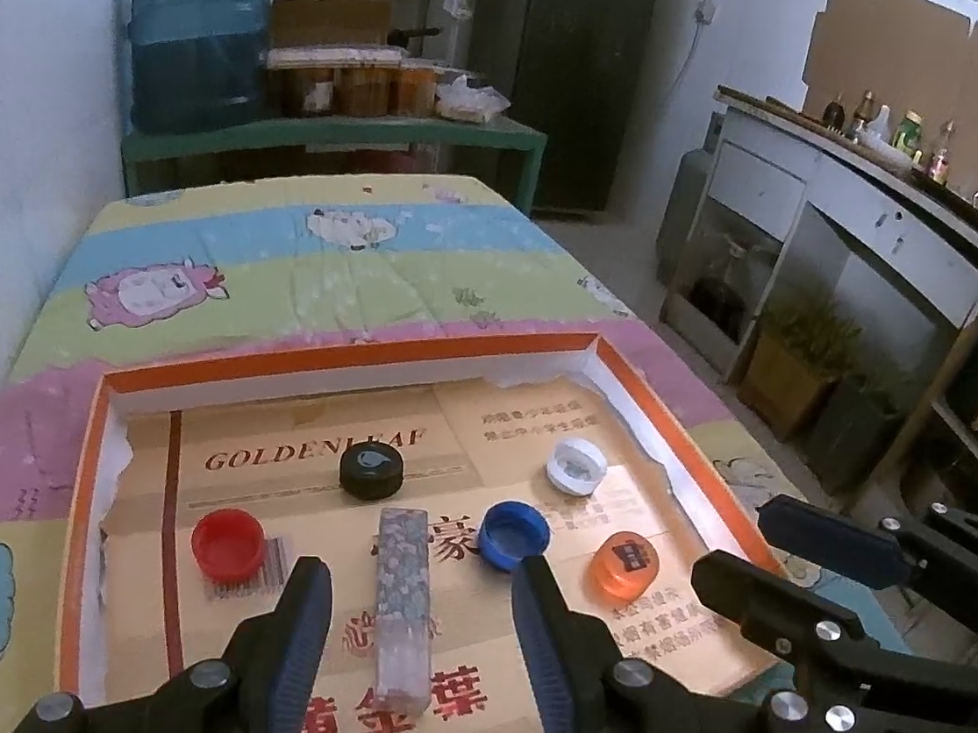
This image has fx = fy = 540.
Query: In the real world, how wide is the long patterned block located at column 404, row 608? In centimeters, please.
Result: about 2.0 cm
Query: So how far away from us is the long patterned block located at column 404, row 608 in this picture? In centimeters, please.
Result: about 18.7 cm
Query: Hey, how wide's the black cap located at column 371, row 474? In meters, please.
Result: about 0.029 m
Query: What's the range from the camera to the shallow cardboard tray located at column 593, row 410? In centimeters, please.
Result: about 31.4 cm
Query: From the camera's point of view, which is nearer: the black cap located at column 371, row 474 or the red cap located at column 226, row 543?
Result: the red cap
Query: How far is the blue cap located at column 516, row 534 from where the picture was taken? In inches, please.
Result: about 9.2 in
